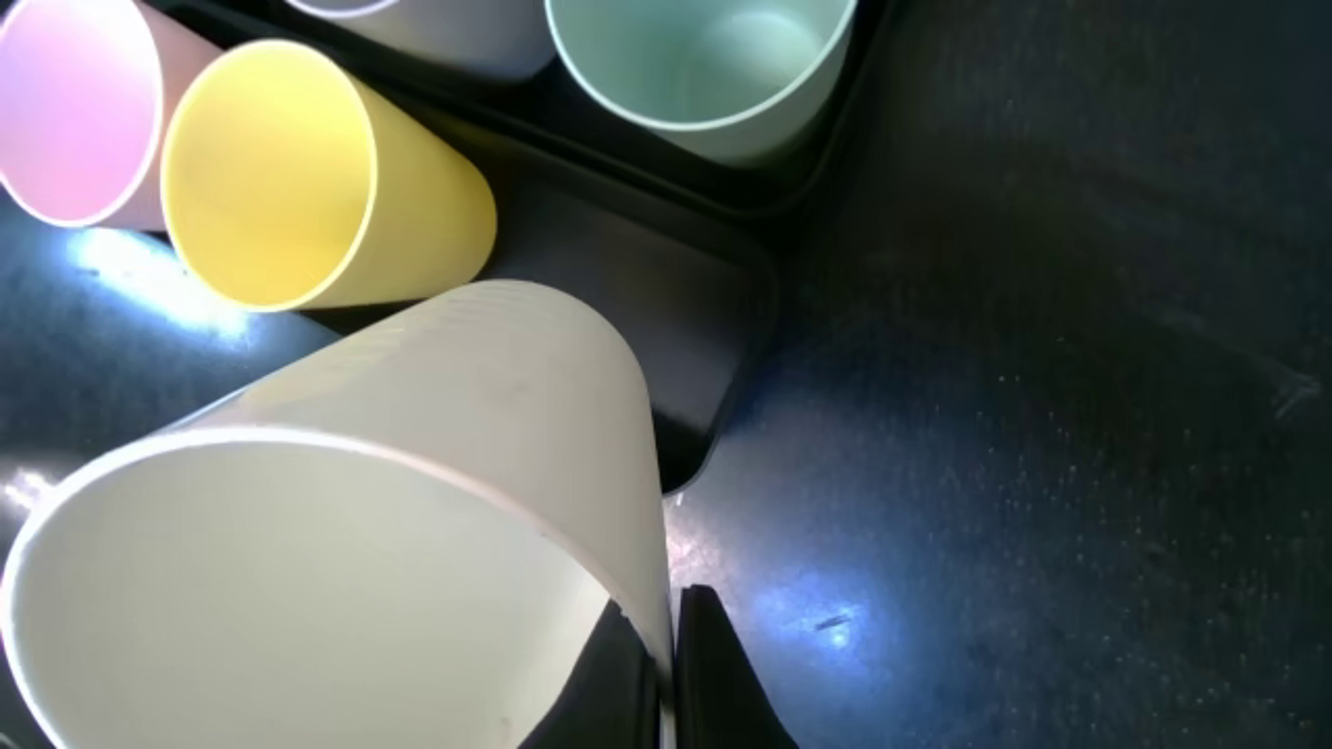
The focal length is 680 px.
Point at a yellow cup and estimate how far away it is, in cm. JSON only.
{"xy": [329, 209], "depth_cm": 22.9}
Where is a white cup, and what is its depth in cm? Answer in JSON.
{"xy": [317, 575], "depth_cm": 12.5}
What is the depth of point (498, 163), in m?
0.247
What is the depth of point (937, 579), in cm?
22.0
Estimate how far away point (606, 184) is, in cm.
23.7
